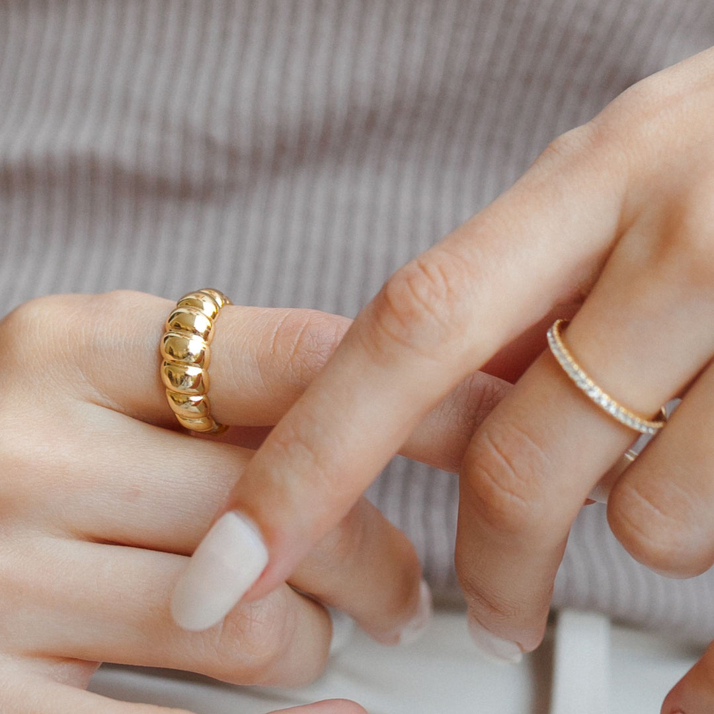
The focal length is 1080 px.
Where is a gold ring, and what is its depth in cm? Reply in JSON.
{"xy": [190, 359], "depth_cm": 16.8}
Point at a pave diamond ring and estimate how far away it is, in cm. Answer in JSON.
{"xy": [596, 390], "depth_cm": 14.7}
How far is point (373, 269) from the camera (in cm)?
22.5
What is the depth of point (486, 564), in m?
0.16
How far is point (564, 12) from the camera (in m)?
0.21
